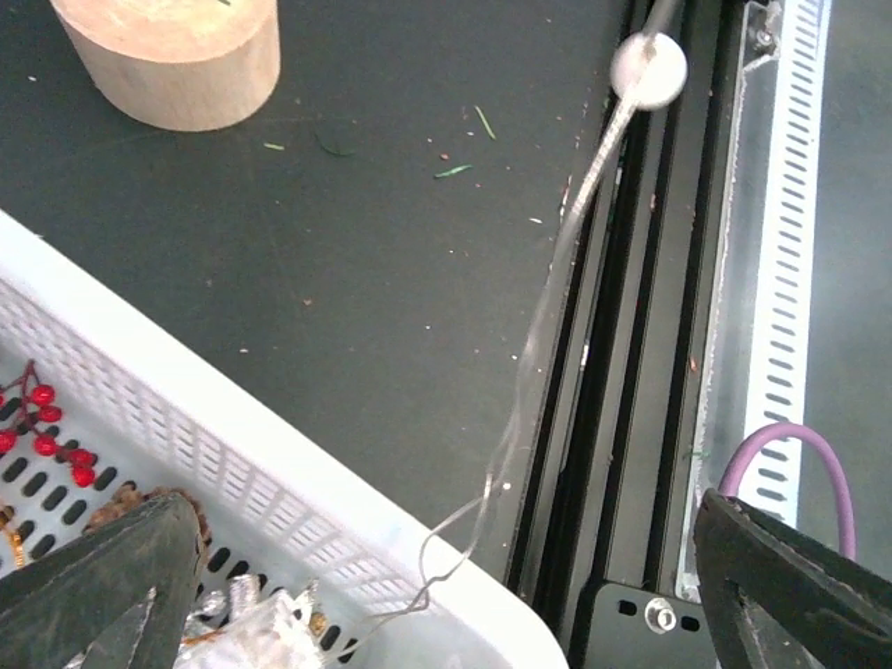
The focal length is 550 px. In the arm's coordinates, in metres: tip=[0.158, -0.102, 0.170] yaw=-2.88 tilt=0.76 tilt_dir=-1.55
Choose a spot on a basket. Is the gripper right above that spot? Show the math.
Basket: at (363, 516)
Going straight down, the gripper lands at: (404, 516)
Gap right in the picture ≈ -0.011 m
Gap up in the picture ≈ 0.000 m
Picture right, in the arm's axes = (cos(yaw), sin(yaw)) = (cos(-2.88), sin(-2.88)) = (-0.966, -0.259)
Picture up, in the arm's axes = (-sin(yaw), cos(yaw)) = (0.259, -0.966)
Move = gap right × picture right + gap up × picture up = -0.011 × (-0.966, -0.259) + 0.000 × (0.259, -0.966) = (0.011, 0.003) m
Goal = tip + move = (0.158, -0.102) + (0.011, 0.003) = (0.169, -0.099) m
Length of the move = √(0.011² + 0.003²) = 0.011 m
Lined up (within 0.02 m)? 0.011 < 0.02, so yes
